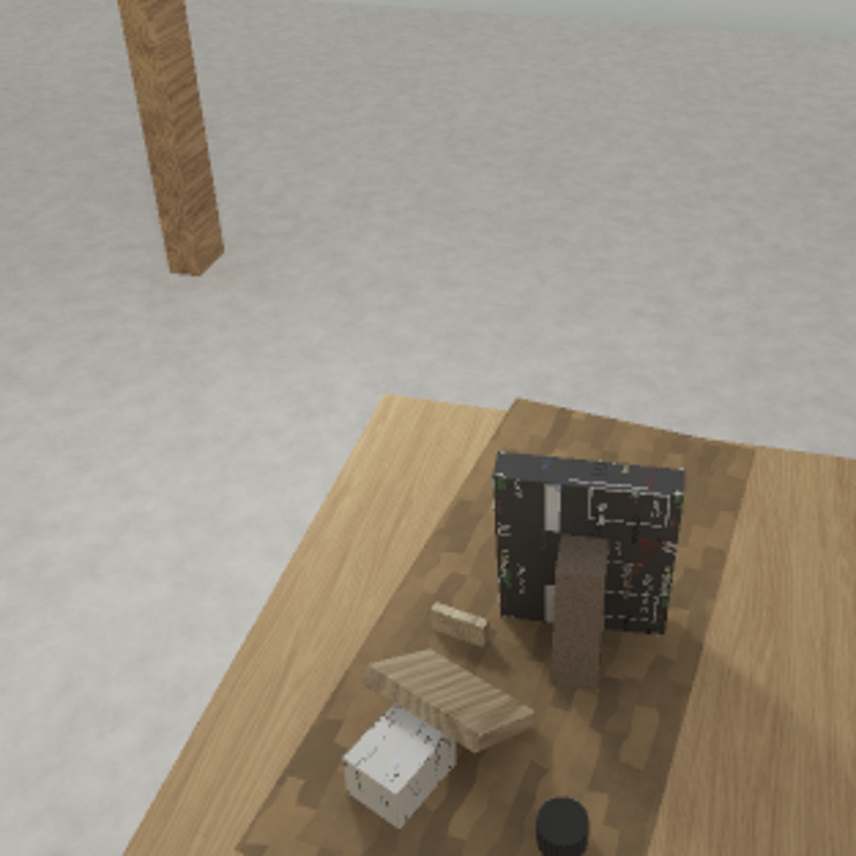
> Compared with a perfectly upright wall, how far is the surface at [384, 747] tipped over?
90°.
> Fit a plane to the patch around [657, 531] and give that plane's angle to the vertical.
11°.
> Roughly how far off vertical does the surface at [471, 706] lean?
55°.
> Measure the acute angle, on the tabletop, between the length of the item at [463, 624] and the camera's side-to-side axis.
28°.
